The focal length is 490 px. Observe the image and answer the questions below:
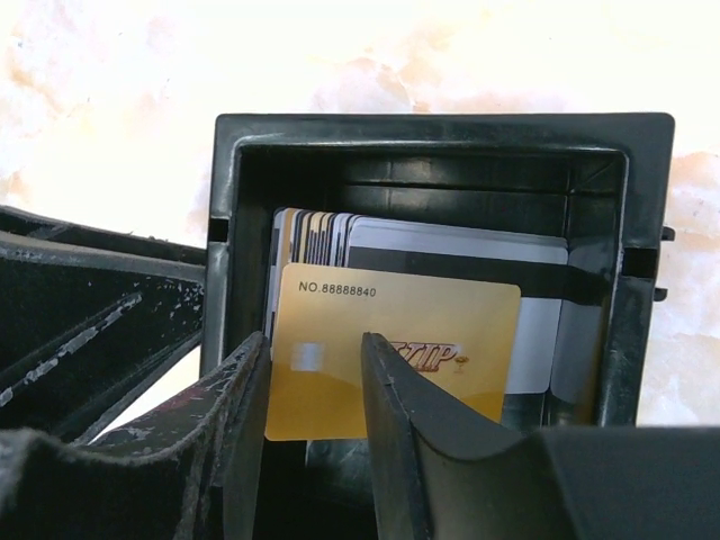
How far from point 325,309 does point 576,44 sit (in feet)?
0.469

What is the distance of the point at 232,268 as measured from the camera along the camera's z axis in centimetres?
14.2

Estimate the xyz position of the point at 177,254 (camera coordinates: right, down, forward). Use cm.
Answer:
(-6.8, -0.6, 17.7)

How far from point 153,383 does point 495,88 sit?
6.58 inches

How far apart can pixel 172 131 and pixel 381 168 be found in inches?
5.04

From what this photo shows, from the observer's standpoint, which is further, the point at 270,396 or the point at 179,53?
the point at 179,53

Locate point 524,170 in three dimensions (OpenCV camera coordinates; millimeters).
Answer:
(51, -31, 155)

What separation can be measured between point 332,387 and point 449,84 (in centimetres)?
13.3

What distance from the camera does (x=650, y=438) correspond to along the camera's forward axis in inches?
1.38

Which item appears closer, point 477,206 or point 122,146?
point 477,206

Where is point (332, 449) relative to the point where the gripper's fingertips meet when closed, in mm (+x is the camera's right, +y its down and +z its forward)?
(1, 56, 60)

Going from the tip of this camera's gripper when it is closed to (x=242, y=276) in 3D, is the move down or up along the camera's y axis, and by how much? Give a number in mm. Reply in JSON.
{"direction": "up", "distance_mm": 20}

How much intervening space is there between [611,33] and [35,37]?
11.10 inches

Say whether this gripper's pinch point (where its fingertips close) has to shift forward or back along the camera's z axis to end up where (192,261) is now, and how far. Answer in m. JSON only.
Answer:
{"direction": "forward", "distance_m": 0.030}

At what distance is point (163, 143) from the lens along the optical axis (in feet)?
0.775

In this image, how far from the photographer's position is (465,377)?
0.476 feet

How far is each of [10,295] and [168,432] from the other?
0.248 feet

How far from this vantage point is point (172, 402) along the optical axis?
0.089 metres

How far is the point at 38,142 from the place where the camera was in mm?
256

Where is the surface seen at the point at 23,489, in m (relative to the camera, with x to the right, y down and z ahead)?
(-0.022, 0.014, 0.030)

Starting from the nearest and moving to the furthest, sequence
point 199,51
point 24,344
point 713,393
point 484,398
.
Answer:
point 24,344 → point 484,398 → point 713,393 → point 199,51

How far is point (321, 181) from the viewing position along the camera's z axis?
168 millimetres

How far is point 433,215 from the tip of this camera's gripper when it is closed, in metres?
0.057

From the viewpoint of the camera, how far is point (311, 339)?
5.58 inches

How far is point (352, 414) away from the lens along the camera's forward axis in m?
0.144

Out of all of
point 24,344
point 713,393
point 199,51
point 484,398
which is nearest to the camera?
point 24,344

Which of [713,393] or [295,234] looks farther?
[713,393]
